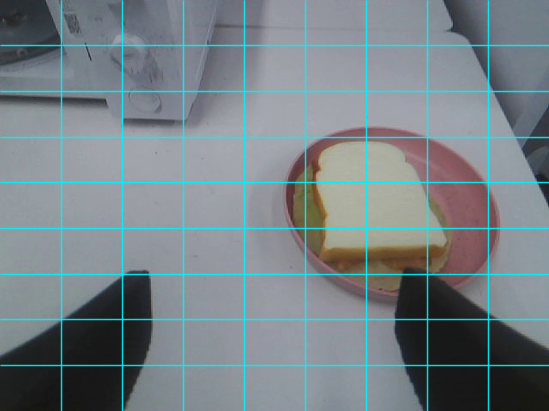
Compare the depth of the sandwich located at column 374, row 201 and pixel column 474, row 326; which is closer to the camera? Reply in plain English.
pixel column 474, row 326

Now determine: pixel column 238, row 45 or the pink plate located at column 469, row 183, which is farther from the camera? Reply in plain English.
The farther one is pixel column 238, row 45.

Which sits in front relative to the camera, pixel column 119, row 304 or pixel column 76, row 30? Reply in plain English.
Pixel column 119, row 304 is nearer the lens.

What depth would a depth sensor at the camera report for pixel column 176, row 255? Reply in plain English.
16.2in from the camera.

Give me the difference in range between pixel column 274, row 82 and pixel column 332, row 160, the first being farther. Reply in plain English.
My estimate is 6.6in.

